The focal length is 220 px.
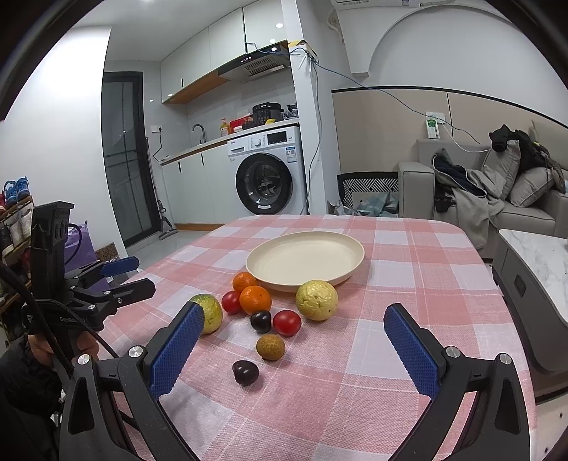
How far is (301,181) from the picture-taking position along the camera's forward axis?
4.742ft

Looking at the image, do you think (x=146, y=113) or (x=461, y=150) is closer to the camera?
(x=461, y=150)

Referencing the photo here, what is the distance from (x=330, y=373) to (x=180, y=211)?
2489 mm

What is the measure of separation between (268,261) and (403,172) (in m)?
0.933

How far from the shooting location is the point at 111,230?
117.9 cm

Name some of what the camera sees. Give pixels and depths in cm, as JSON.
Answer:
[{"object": "checked tabletop", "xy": [408, 284], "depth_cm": 27.7}, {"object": "empty cream plate", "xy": [305, 257], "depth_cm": 38.7}]

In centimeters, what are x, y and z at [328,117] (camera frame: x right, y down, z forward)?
(26.4, -99.1, 146.5)

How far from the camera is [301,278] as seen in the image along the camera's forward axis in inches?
12.87

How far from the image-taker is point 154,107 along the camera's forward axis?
1.769m

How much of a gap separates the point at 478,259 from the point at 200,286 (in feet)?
1.643

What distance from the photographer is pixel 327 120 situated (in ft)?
4.768

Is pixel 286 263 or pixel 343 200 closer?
pixel 286 263

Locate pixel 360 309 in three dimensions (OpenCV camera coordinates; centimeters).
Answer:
(8.1, 7.8, 24.9)

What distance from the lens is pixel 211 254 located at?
18.23 inches

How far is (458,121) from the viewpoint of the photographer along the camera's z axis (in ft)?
3.855

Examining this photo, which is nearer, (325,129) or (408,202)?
(408,202)

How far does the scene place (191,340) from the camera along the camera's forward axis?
88 millimetres

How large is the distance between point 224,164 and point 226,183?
17.8 centimetres
